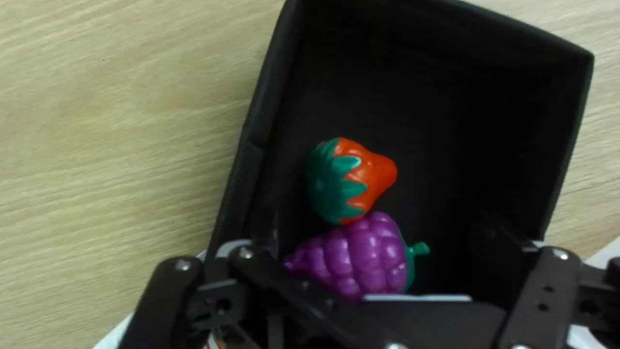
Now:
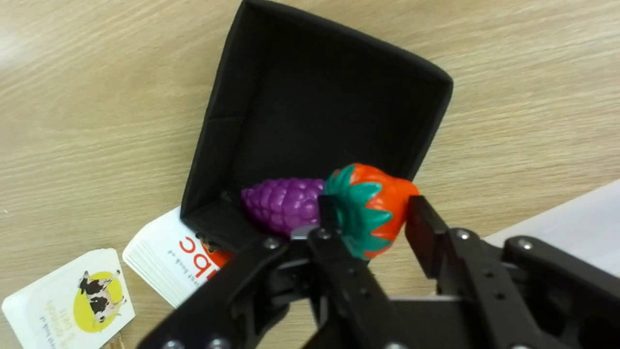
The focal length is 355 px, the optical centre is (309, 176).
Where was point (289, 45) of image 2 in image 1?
[307, 53]
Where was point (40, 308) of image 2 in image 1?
out of view
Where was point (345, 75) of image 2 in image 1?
[380, 88]
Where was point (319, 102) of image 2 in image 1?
[349, 122]
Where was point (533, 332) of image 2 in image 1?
on the gripper
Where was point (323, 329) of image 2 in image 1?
on the gripper
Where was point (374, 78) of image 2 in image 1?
[415, 90]
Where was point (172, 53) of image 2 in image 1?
[132, 66]
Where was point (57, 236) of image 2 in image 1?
out of view
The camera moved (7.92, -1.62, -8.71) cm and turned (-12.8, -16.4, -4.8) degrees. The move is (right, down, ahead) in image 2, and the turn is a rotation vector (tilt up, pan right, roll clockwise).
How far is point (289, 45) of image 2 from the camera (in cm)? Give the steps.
In image 1: (307, 53)
Lens distortion: small
Without the rotation = (307, 53) rotated by (12.8, 16.4, 4.8) degrees = (434, -49)
Shift in x = 434 - 289 = 145 px
Pixels from centre = 434 - 309 = 125 px
Depth = (focal length · move right - pixels from centre · move ahead) / shift = (355 · 7.92 - 125 · (-8.71)) / 145 = (2811.6 - (-1088.75)) / 145 = 3900.35 / 145 = 26.9 cm
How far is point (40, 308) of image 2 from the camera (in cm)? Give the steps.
In image 1: out of view, so can't triangulate
Estimated depth ≈ 30.8 cm
